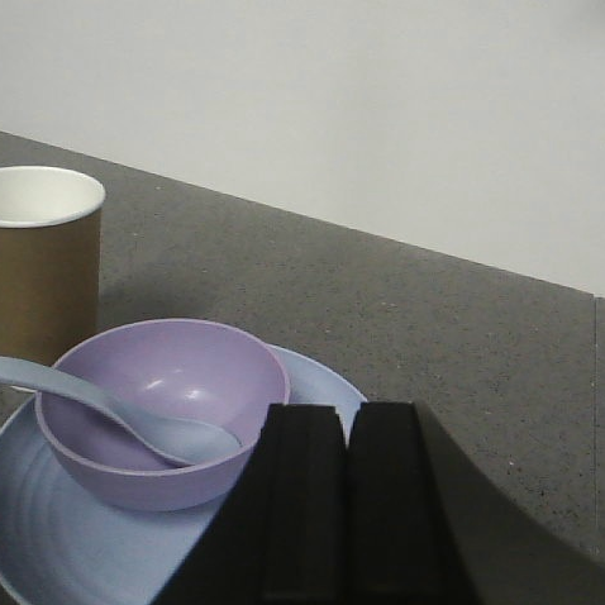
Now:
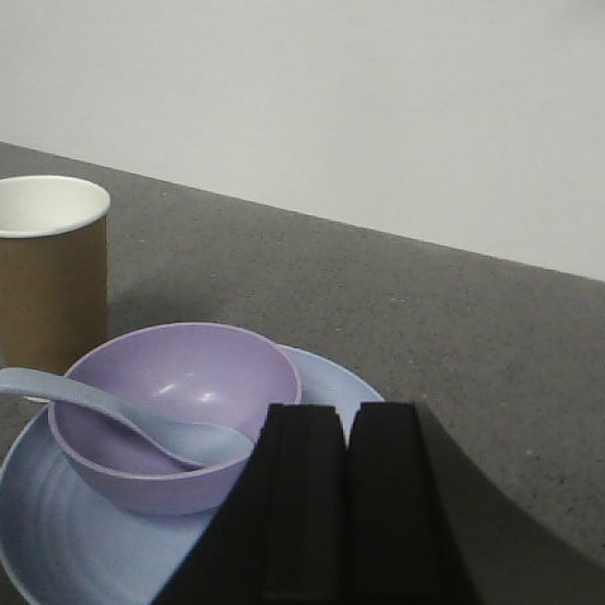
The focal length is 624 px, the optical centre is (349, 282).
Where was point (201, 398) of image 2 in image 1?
[190, 394]
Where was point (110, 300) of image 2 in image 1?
[101, 293]
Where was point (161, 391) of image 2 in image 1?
[149, 386]
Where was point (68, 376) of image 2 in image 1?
[57, 367]
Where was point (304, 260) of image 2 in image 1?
[296, 260]
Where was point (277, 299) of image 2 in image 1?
[268, 298]
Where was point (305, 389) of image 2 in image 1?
[294, 390]
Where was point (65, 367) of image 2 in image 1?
[53, 358]
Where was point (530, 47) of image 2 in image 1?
[530, 60]
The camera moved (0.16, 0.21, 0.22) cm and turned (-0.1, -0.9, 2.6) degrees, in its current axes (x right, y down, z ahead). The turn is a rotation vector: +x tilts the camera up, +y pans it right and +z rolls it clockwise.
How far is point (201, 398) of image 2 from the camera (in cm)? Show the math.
Match in image 1: (190, 394)
Lens distortion: small
Without the rotation = (190, 394) rotated by (0.1, 0.9, -2.6) degrees = (206, 399)
Shift in x = 206 - 201 = 5 px, too small to triangulate
Depth ≈ 40.4 cm
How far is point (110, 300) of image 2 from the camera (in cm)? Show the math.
Match in image 1: (101, 293)
Lens distortion: small
Without the rotation = (101, 293) rotated by (0.1, 0.9, -2.6) degrees = (113, 303)
Shift in x = 113 - 110 = 3 px, too small to triangulate
Depth ≈ 53.8 cm
